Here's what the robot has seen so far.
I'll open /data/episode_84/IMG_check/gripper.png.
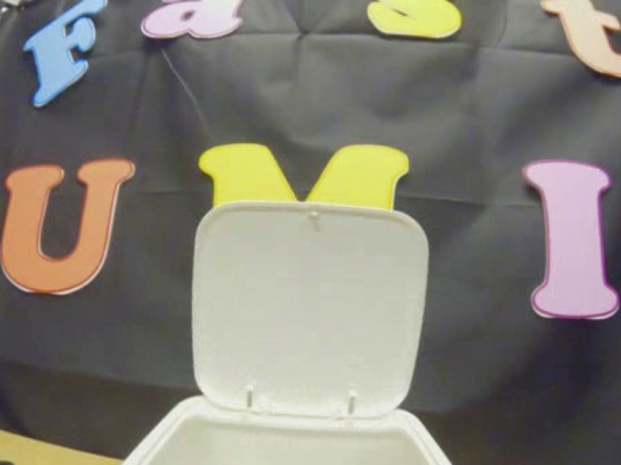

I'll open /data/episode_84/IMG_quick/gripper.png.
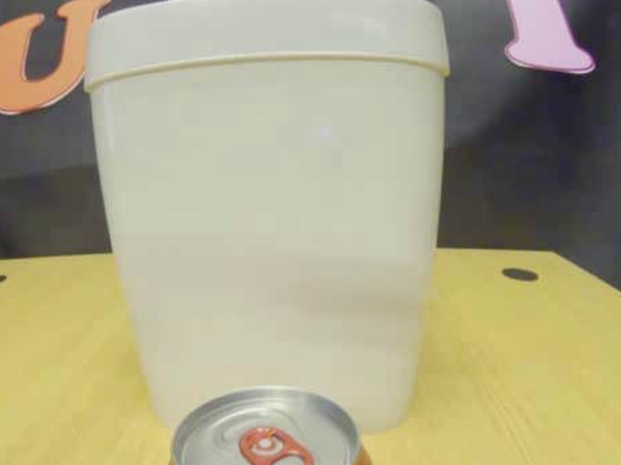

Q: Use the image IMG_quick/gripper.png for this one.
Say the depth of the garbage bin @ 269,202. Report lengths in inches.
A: roughly 8.5 inches
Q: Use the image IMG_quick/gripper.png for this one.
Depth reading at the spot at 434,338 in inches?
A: roughly 15.3 inches
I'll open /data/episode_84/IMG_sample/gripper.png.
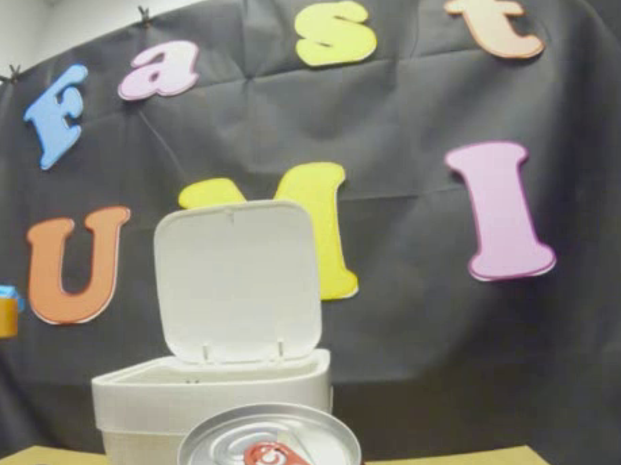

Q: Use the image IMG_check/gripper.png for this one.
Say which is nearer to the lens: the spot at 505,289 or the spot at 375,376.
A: the spot at 375,376
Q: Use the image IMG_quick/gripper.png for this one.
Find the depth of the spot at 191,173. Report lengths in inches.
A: roughly 8.3 inches
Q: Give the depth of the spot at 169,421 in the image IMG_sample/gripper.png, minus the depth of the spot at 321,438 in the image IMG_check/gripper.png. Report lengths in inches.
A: -2.0 inches
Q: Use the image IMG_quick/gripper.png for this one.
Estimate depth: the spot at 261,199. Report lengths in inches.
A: roughly 8.5 inches
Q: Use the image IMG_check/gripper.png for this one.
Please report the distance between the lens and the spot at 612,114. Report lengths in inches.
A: roughly 25.4 inches
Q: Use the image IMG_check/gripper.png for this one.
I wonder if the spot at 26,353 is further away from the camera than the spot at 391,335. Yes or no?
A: yes
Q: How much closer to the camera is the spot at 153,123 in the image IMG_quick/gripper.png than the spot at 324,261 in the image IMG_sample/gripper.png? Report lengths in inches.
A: 24.2 inches
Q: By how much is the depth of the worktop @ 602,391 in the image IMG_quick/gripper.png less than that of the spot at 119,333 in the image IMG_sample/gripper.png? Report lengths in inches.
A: 21.9 inches
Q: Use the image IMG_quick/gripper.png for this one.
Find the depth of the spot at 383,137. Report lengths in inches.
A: roughly 8.2 inches
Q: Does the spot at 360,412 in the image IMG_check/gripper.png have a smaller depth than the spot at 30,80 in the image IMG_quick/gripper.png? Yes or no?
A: yes
